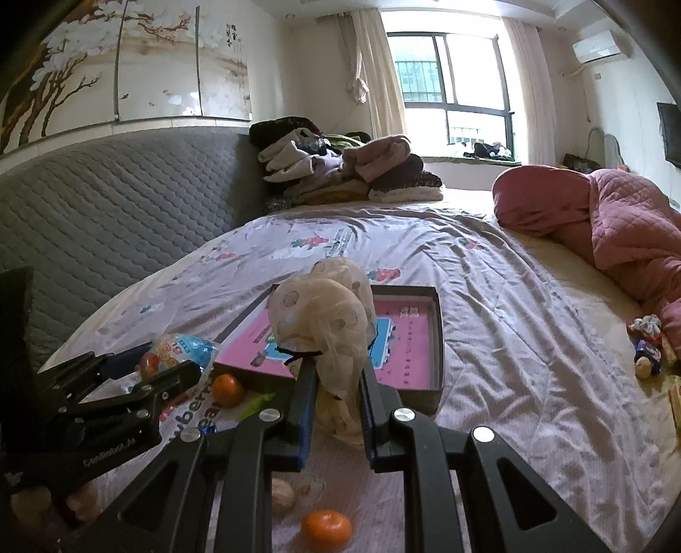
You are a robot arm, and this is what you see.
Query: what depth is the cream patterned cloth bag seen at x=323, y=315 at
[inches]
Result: About 4.3 in
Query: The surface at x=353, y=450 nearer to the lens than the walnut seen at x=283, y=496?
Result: No
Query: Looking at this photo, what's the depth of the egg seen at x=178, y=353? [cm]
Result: About 16.1 cm
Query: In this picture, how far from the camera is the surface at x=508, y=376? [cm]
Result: About 25.3 cm
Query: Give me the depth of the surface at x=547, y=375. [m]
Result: About 0.237 m
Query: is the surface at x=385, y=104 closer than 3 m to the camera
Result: Yes
